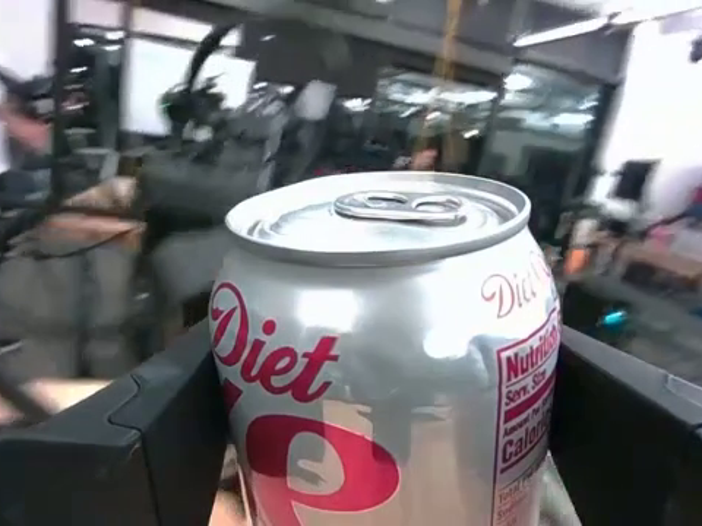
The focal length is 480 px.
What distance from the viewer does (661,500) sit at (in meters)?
0.07

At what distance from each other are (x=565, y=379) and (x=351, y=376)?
1.71 inches

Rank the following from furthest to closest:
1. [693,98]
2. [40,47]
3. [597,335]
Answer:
[693,98], [597,335], [40,47]

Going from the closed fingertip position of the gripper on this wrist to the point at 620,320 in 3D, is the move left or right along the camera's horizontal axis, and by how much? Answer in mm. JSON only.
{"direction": "right", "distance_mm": 1777}

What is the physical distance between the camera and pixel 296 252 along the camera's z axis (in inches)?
2.78

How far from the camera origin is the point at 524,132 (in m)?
3.93

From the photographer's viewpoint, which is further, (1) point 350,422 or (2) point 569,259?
(2) point 569,259

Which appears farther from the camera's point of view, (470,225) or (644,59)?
(644,59)

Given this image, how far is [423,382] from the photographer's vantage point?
69mm

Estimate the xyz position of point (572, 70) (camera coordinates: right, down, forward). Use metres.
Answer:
(1.809, -1.570, 3.853)

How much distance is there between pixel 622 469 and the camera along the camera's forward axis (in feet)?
0.24

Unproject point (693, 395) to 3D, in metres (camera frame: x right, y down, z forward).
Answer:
(0.049, 0.019, 0.068)

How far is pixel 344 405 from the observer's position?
0.07m

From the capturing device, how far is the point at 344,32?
3286 millimetres

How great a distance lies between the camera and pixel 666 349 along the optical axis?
3.17 meters

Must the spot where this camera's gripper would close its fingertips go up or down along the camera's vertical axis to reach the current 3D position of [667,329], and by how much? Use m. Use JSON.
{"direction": "down", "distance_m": 0.405}

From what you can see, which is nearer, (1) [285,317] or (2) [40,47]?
(1) [285,317]

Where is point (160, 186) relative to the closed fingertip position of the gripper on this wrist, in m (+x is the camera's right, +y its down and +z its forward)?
(-0.110, -0.058, 0.138)

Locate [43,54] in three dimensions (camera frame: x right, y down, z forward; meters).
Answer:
(-1.566, -1.061, 2.385)

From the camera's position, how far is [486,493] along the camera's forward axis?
78mm

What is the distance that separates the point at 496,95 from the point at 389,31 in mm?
1034

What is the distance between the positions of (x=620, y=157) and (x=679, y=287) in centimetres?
137.3

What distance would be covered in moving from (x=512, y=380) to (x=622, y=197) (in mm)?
4246

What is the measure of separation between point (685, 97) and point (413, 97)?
212.0 centimetres

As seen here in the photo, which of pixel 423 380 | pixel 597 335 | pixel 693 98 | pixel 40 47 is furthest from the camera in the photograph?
pixel 693 98

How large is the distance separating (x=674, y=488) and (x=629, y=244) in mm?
3777

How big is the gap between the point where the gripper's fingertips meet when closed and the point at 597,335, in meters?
3.53
